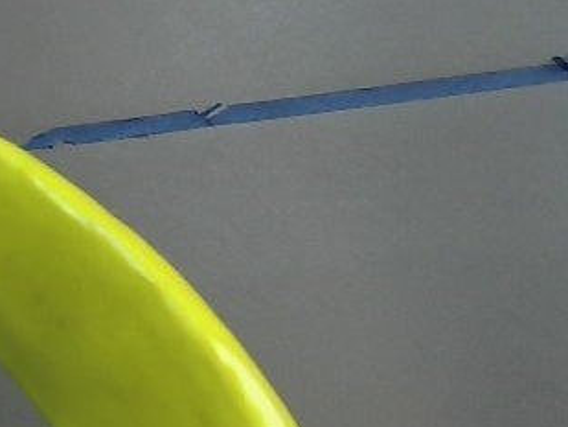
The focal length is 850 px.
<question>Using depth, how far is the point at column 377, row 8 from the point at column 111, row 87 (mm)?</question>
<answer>134</answer>
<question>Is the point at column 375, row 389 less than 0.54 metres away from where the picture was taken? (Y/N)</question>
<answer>Y</answer>
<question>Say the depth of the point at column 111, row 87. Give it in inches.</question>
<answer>14.7</answer>
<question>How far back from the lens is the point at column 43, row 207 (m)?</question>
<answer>0.147</answer>
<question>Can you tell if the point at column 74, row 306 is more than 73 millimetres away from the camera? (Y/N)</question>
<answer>Y</answer>
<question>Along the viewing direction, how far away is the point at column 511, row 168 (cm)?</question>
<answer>38.4</answer>
